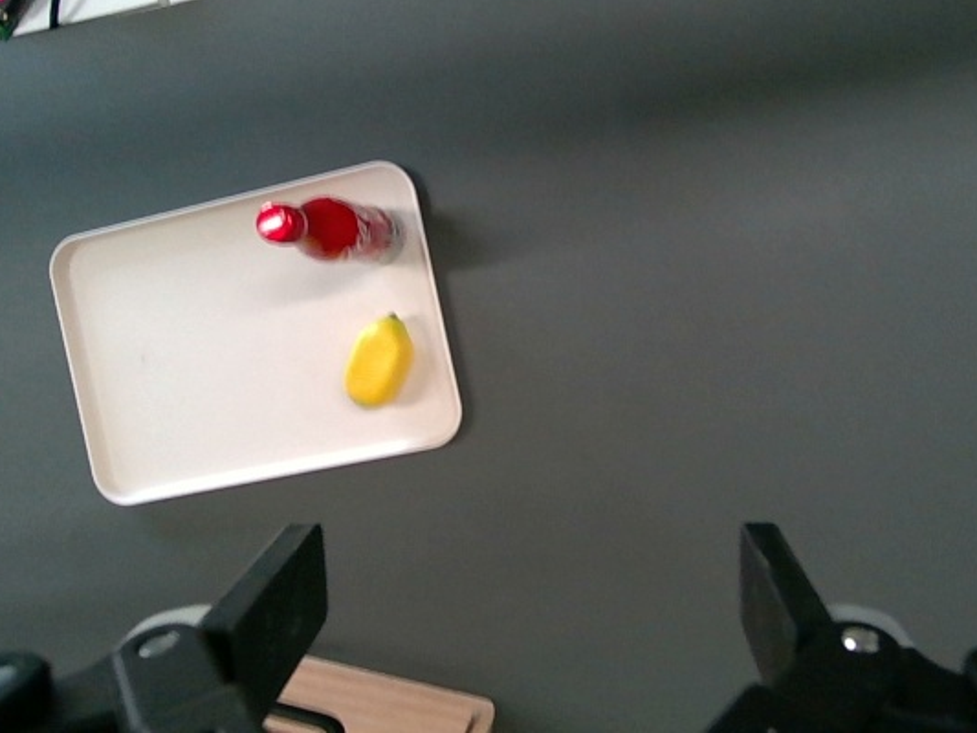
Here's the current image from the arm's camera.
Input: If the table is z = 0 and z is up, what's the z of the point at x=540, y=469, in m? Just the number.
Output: 0.000
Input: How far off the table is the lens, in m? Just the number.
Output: 0.639
